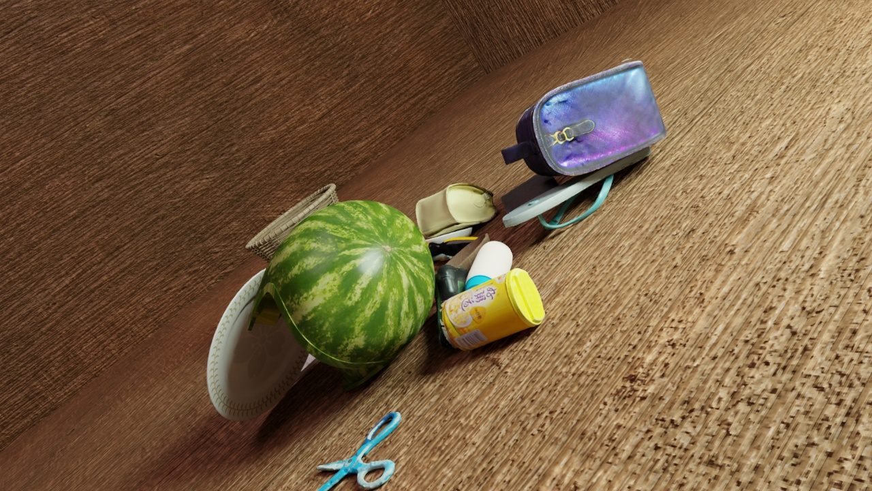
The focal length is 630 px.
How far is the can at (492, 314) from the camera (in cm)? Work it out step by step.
Edge pixels: (441, 329), (539, 293)
Actual size across the line of sight: about 12.0 cm
Size in the image = sqrt((539 - 441)^2 + (329 - 293)^2) = 104 px
Distance = focal length * actual size / size in the image = 630 * 12.0 / 104 = 72.7 cm
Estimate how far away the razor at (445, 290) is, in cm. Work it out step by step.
Edge pixels: (457, 266), (441, 345)
Actual size across the line of sight: about 10.4 cm
Size in the image = sqrt((457 - 441)^2 + (345 - 266)^2) = 81 px
Distance = focal length * actual size / size in the image = 630 * 10.4 / 81 = 80.9 cm
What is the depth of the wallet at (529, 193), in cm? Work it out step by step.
Edge pixels: (503, 204), (553, 177)
Actual size across the line of sight: about 9.7 cm
Size in the image = sqrt((553 - 503)^2 + (204 - 177)^2) = 57 px
Distance = focal length * actual size / size in the image = 630 * 9.7 / 57 = 107.2 cm
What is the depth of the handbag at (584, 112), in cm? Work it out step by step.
Edge pixels: (501, 154), (655, 99)
Actual size across the line of sight: about 24.5 cm
Size in the image = sqrt((655 - 501)^2 + (154 - 99)^2) = 164 px
Distance = focal length * actual size / size in the image = 630 * 24.5 / 164 = 94.1 cm
